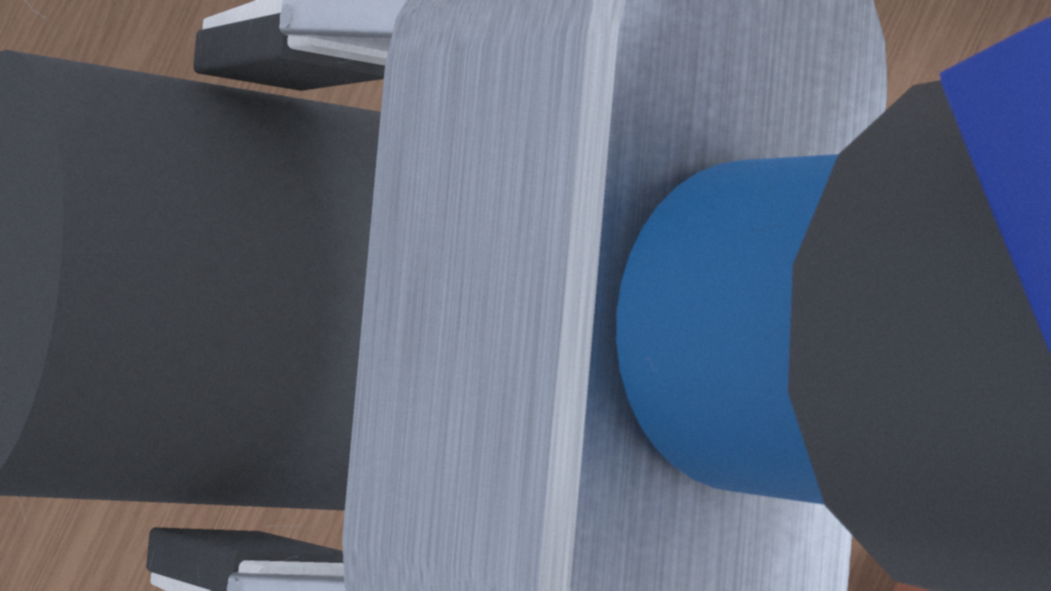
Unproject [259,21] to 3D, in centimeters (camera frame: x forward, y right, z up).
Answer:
(40.4, -5.1, 5.3)

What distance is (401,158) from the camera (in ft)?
1.062

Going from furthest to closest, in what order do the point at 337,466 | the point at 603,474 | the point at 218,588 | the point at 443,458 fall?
the point at 337,466
the point at 218,588
the point at 443,458
the point at 603,474

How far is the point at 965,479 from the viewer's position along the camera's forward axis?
0.220 metres

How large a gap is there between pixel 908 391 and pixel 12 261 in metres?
0.228

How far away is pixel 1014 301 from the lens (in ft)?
0.691

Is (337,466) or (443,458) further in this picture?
(337,466)

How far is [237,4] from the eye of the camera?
76.1cm

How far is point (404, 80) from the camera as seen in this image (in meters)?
0.325

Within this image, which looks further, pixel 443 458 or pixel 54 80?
pixel 54 80

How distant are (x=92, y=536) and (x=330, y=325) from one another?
0.372 metres

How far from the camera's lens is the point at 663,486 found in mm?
290

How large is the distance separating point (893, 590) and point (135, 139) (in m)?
0.434

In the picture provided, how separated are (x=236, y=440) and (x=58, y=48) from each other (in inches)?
15.08

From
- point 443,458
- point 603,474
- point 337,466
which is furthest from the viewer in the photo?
point 337,466

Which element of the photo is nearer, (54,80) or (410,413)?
(410,413)

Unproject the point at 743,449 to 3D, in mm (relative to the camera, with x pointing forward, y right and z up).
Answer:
(268, 28, -20)

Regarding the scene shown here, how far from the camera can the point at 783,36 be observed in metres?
0.301

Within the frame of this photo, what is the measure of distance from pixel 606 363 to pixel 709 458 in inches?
0.78

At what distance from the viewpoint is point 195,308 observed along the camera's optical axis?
1.301 ft

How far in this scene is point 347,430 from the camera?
42.4 centimetres

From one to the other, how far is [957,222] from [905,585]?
0.540 meters

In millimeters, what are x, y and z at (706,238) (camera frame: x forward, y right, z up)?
(270, 23, 7)
